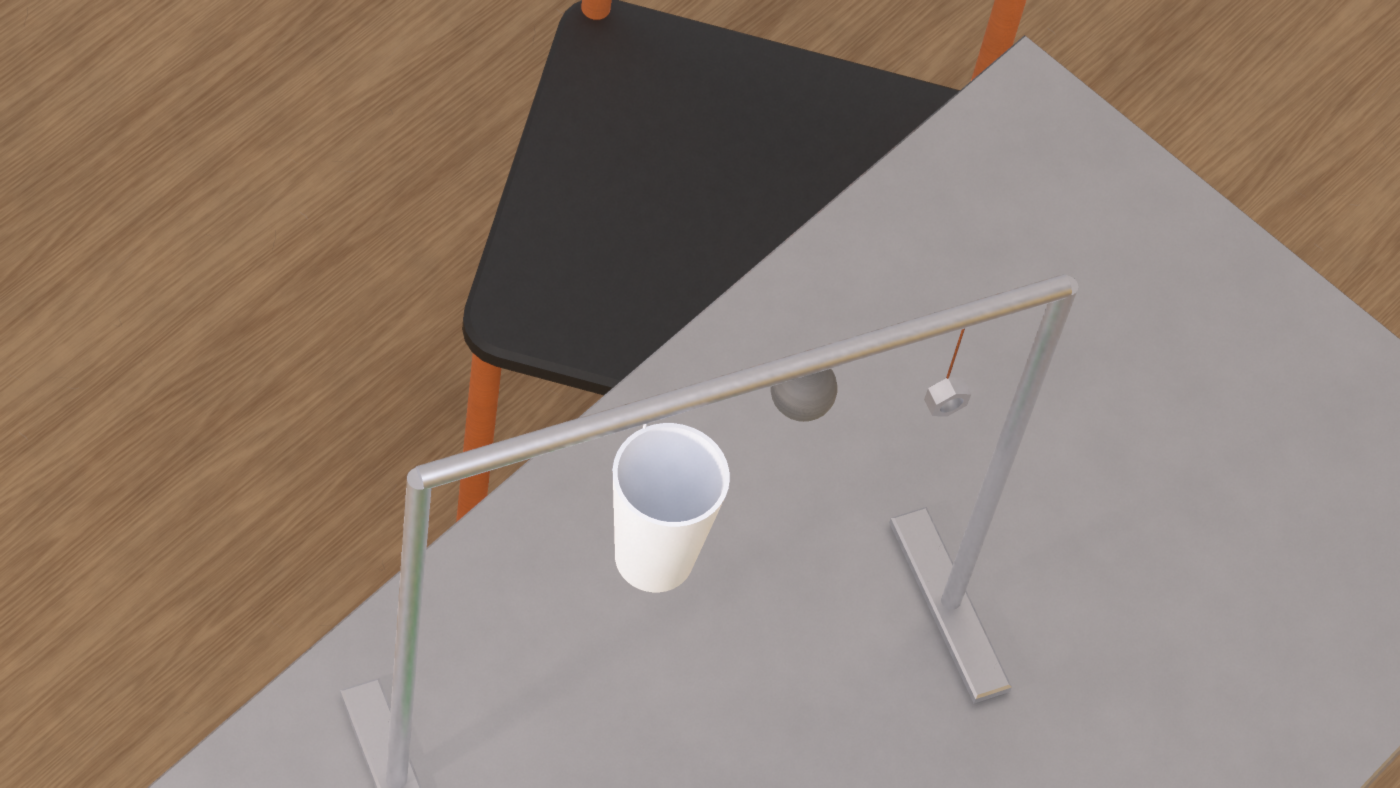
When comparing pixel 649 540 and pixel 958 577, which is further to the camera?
pixel 958 577

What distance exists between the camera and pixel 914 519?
2.75m

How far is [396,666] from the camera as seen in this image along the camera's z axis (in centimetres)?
242.5

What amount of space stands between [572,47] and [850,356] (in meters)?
1.24

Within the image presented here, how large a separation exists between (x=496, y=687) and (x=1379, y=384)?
2.468 feet

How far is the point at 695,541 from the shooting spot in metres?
2.27

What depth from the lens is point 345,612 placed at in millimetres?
3649

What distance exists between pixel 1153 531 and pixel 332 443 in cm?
121.0

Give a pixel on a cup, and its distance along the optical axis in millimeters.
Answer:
(666, 491), 2326 millimeters

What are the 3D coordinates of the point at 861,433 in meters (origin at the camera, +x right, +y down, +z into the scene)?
(0.125, 0.030, 2.794)

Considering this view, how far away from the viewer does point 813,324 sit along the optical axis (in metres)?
2.84

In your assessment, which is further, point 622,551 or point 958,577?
point 958,577

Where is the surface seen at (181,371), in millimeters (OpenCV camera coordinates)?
(-539, -23, 3767)

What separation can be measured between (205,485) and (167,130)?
43.8cm

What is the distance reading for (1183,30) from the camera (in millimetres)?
4121

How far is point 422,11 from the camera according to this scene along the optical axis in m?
4.03

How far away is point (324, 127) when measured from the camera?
3.94m

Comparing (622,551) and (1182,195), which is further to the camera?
(1182,195)
